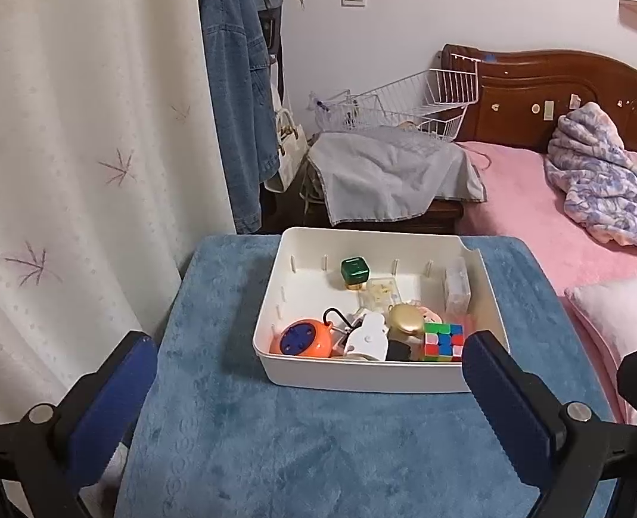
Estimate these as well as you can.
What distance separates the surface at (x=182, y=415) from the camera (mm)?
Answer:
415 millimetres
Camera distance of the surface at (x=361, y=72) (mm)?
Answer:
1237 millimetres
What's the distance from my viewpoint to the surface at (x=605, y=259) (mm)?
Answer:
815 millimetres
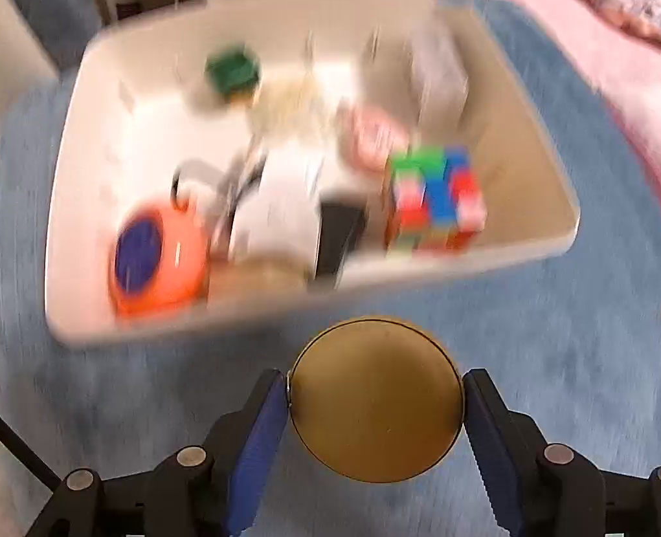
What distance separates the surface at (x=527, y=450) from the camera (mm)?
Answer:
73 millimetres
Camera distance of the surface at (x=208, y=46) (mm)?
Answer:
288 millimetres
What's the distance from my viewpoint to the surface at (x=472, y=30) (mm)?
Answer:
258 millimetres
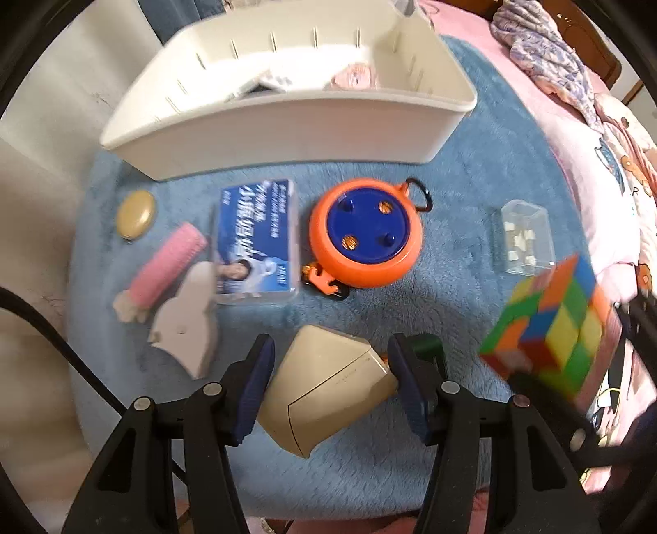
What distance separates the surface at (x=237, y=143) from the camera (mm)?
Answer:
179 millimetres
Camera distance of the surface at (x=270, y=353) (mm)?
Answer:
107 millimetres
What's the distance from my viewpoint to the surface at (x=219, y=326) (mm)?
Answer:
191 millimetres
